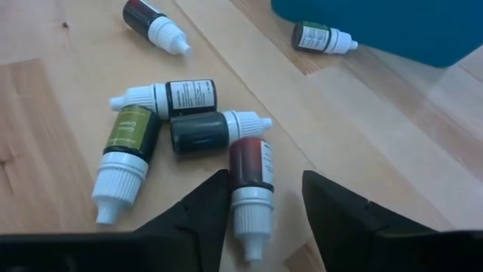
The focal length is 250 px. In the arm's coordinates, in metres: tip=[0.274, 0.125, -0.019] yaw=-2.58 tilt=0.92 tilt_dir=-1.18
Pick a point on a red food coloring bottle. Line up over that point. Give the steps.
Red food coloring bottle: at (250, 188)
Spot straight below the gripper: (265, 179)
Error right in the image ≈ -0.011 m
Error up in the image ≈ -0.010 m
Image right, in the arm's axes = (cos(yaw), sin(yaw)) = (cos(-2.58), sin(-2.58)) = (-0.846, -0.533)
Image up, in the arm's axes = (-sin(yaw), cos(yaw)) = (0.533, -0.846)
Move = error right × image right + error up × image up = -0.011 × (-0.846, -0.533) + (-0.010) × (0.533, -0.846) = (0.004, 0.014) m
Goal = tip + move = (0.274, 0.125) + (0.004, 0.014) = (0.278, 0.139) m
Length of the move = √(0.004² + 0.014²) = 0.015 m
Lined up before moving (within 0.02 m)? 0.015 < 0.02, so yes
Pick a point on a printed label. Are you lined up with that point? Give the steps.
Printed label: at (194, 94)
Spot straight below the gripper: (265, 179)
Error right in the image ≈ -0.036 m
Error up in the image ≈ 0.033 m
Image right, in the arm's axes = (cos(yaw), sin(yaw)) = (cos(-2.58), sin(-2.58)) = (-0.846, -0.533)
Image up, in the arm's axes = (-sin(yaw), cos(yaw)) = (0.533, -0.846)
Move = error right × image right + error up × image up = -0.036 × (-0.846, -0.533) + 0.033 × (0.533, -0.846) = (0.048, -0.009) m
Goal = tip + move = (0.274, 0.125) + (0.048, -0.009) = (0.322, 0.116) m
Length of the move = √(0.048² + (-0.009)²) = 0.049 m
Lined up (within 0.02 m)? 0.049 ≥ 0.02, so no
